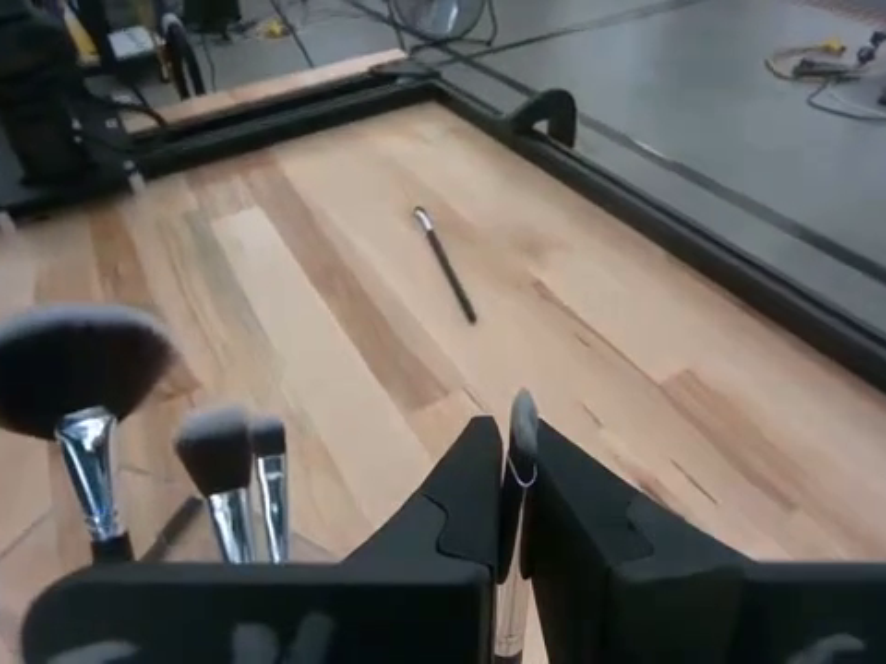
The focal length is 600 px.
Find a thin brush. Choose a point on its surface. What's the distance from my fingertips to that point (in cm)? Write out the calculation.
Where the fingertips would meet: at (508, 437), depth ≈ 10.9 cm
Thin brush: at (213, 443), depth ≈ 18.4 cm
Ahead = object depth - fingertip depth = 18.4 - 10.9 = 7.5 cm
Right of the fingertips ≈ -8.4 cm
Down from the fingertips ≈ 1.5 cm
Distance = √(ahead² + right² + down²) = √(7.5² + (-8.4)² + 1.5²) = 11.4 cm
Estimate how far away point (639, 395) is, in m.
0.33
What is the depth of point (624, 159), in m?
2.28
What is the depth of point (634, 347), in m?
0.35
